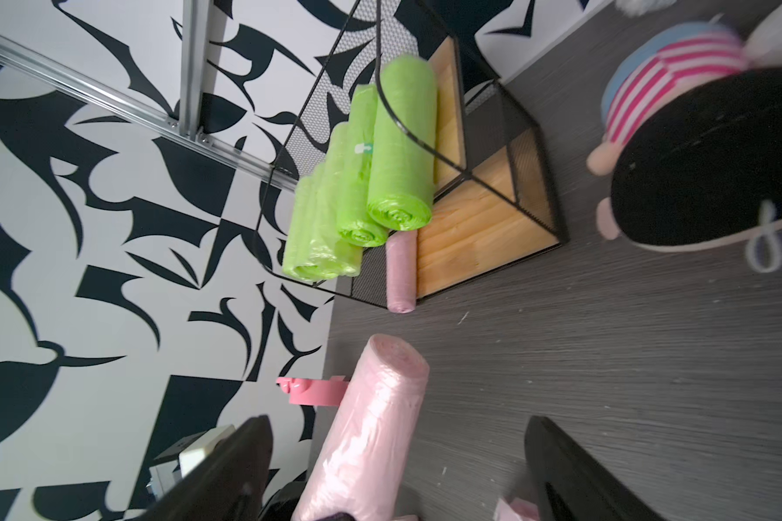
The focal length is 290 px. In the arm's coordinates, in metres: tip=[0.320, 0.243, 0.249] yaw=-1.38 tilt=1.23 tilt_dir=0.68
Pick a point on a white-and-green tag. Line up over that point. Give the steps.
White-and-green tag: at (363, 147)
Going straight down, the gripper lands at: (654, 442)
Error right in the picture ≈ -0.081 m
Error up in the picture ≈ 0.213 m
Picture right, in the arm's axes = (cos(yaw), sin(yaw)) = (cos(-1.38), sin(-1.38)) = (0.190, -0.982)
Picture up, in the arm's axes = (-sin(yaw), cos(yaw)) = (0.982, 0.190)
Move = error right × picture right + error up × picture up = -0.081 × (0.190, -0.982) + 0.213 × (0.982, 0.190) = (0.194, 0.120) m
New position = tip + move = (0.320, 0.243) + (0.194, 0.120) = (0.514, 0.363) m
Length of the move = √(0.194² + 0.120²) = 0.228 m
Lined up already (within 0.02 m)? 0.228 ≥ 0.02, so no
